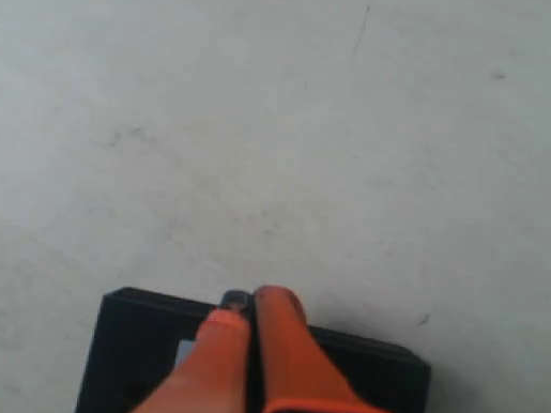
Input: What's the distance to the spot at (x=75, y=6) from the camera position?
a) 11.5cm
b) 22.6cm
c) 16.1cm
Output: c)
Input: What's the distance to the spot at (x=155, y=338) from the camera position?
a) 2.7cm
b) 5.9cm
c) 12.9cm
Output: c)
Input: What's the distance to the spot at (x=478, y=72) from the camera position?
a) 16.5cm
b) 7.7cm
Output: a)
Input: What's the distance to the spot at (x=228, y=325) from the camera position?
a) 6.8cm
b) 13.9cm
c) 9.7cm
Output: c)
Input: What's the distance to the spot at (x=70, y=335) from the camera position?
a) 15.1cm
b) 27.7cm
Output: a)
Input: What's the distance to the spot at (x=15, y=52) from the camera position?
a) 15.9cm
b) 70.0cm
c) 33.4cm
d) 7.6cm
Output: a)
